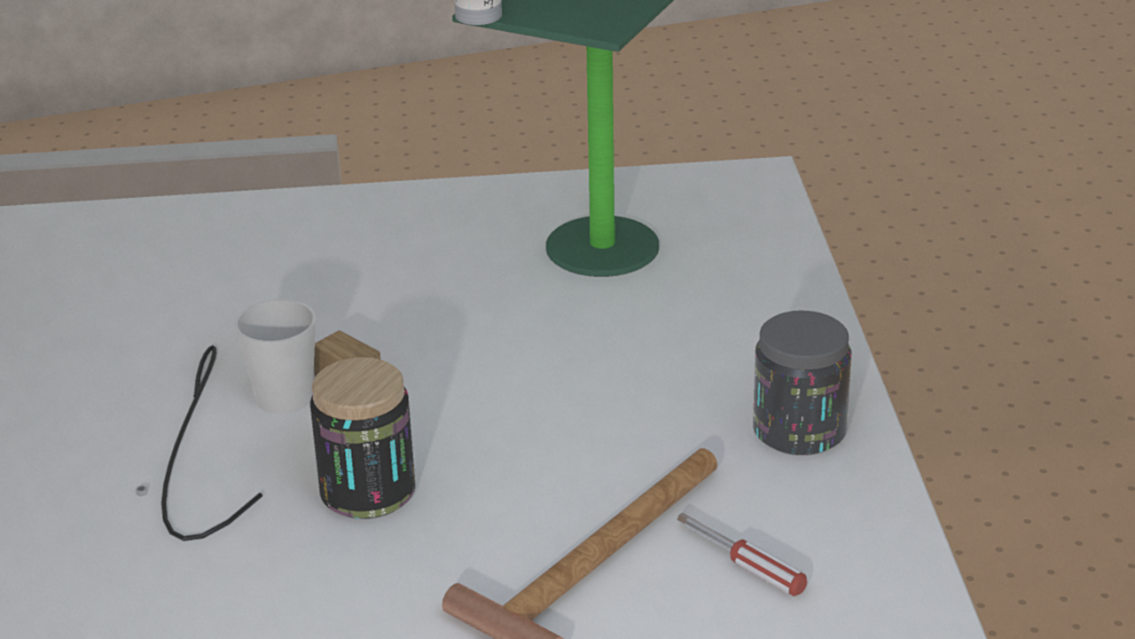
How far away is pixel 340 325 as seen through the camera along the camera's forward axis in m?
2.049

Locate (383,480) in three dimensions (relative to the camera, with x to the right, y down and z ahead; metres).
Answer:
(-0.161, 0.141, 1.752)

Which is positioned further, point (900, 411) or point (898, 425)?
point (900, 411)

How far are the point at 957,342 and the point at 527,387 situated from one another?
1464 millimetres

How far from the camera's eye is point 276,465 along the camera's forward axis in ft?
6.057

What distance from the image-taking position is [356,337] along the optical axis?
6.653 ft

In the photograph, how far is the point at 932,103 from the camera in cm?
398.1

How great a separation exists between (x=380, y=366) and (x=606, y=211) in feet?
1.476

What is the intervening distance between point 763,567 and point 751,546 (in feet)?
0.082

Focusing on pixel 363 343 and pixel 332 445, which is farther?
pixel 363 343

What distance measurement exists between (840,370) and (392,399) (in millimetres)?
403

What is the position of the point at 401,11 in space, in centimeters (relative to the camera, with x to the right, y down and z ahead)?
(-34.3, -63.4, 413.3)

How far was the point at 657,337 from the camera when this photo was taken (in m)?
2.015

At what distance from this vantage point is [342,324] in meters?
2.050

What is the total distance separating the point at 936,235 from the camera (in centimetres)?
353.8

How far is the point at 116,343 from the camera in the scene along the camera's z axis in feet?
6.659

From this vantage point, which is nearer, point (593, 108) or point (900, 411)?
point (593, 108)
